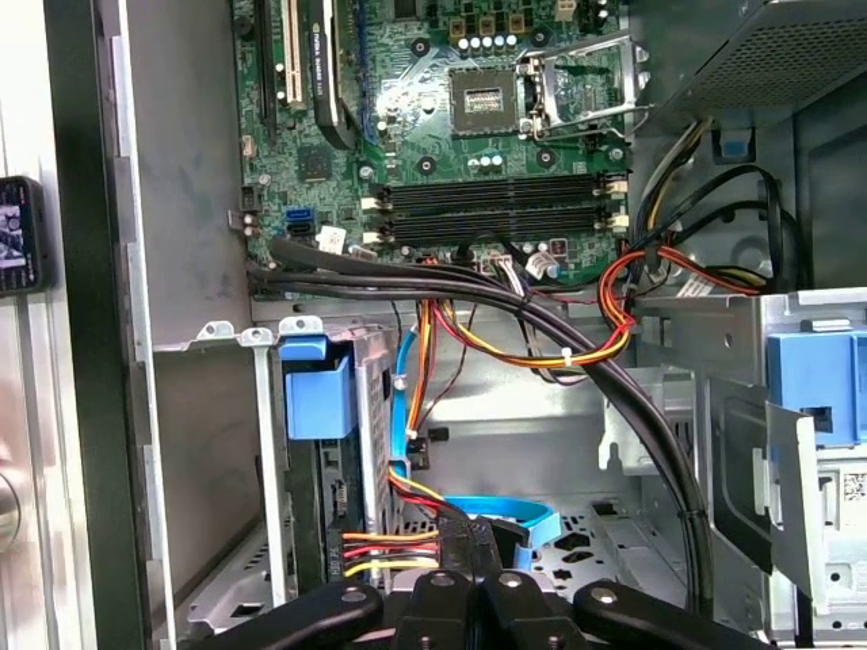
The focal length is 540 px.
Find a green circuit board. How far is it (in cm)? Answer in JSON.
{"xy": [401, 84], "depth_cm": 34.0}
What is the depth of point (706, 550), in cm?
21.8
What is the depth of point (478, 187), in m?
0.33
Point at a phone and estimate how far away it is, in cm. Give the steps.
Pixel: (22, 215)
Endpoints: (23, 178), (23, 293)
Apparent span = 293 - 178 = 115 px
True span ≈ 7.8 cm
Depth = focal length × true span / apparent span = 540 × 7.8 / 115 = 36.6 cm
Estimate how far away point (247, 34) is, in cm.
33.9
